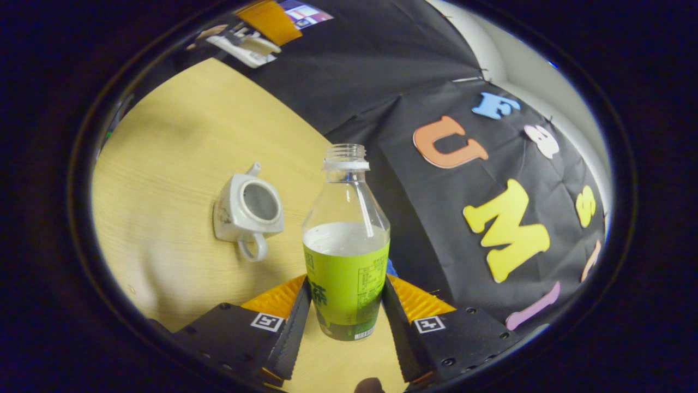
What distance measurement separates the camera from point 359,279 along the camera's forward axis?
9.7cm

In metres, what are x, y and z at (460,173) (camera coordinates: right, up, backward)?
(0.452, 0.129, -0.607)

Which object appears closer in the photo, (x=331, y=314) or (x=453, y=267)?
(x=331, y=314)

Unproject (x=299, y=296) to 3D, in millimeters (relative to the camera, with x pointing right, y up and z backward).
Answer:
(-33, -71, -95)

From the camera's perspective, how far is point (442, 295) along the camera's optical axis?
0.461 m

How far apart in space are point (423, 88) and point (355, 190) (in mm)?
1232

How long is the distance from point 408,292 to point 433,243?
52.8cm

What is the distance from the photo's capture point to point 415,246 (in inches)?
22.77

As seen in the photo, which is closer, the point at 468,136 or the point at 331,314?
the point at 331,314

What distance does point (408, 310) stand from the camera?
0.079 metres

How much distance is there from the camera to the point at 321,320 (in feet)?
0.381

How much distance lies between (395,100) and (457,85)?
529 mm

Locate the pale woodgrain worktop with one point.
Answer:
[163,164]

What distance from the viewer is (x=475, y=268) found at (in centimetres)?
44.3

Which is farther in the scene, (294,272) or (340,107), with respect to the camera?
(340,107)

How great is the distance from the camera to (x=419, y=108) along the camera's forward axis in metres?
0.824

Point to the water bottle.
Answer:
[346,256]

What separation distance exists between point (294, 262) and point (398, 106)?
3.471ft

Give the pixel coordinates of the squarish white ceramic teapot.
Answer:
(246,210)

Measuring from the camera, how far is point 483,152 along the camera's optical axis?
59.0 centimetres
